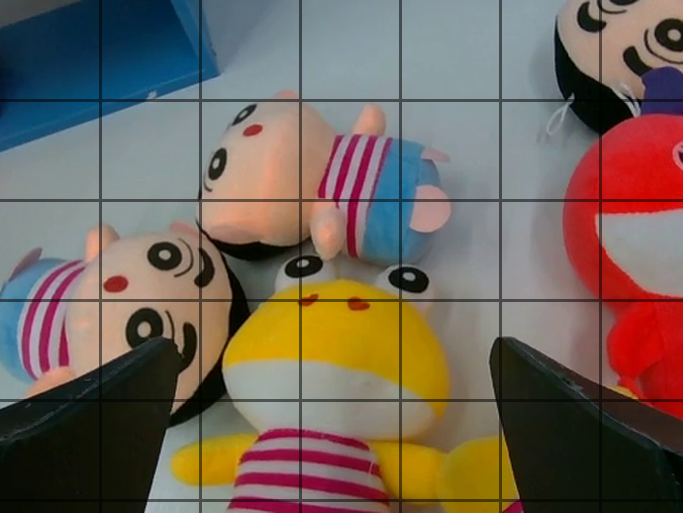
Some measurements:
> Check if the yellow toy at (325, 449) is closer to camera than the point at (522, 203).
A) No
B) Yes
B
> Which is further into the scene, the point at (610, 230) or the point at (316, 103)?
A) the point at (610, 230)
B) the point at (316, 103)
B
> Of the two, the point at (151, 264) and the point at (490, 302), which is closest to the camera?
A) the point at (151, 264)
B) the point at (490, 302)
A
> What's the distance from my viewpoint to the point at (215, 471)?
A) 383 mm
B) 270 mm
B
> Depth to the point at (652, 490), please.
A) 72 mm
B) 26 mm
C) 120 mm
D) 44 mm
A
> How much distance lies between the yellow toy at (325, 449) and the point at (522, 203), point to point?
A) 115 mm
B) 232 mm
B
